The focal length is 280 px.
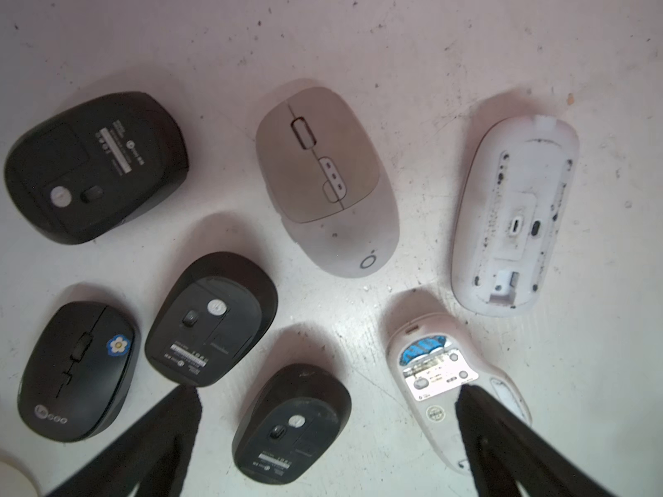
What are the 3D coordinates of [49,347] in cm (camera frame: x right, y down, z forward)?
(-17.4, 5.7, 16.9)

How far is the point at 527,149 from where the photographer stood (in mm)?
150

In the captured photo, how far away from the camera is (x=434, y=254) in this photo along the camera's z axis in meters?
0.189

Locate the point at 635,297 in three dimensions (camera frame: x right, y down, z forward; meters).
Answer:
(0.211, 0.032, 0.197)

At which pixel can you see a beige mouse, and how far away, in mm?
[323, 180], 153 mm

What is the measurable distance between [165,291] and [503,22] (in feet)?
0.861

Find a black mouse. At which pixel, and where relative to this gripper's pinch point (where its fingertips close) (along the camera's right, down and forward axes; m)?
[293,421], offset (-0.023, 0.054, 0.081)

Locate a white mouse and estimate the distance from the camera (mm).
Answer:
[431, 378], 179 mm

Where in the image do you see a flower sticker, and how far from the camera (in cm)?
(119,345), 17.7 cm

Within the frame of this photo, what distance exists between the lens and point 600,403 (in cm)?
21.5

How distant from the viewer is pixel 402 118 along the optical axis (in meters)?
0.170

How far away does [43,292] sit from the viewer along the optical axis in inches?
7.33

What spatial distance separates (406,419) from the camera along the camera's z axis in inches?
8.49

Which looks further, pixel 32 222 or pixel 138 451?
pixel 32 222

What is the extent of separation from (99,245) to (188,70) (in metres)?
0.120

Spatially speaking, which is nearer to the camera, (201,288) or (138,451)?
(138,451)

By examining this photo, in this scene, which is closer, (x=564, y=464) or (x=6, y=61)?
(x=564, y=464)

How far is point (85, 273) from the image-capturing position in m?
0.184

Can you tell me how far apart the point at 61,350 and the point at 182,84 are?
170 millimetres

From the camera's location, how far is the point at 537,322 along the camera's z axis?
0.659ft

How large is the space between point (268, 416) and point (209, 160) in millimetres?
155
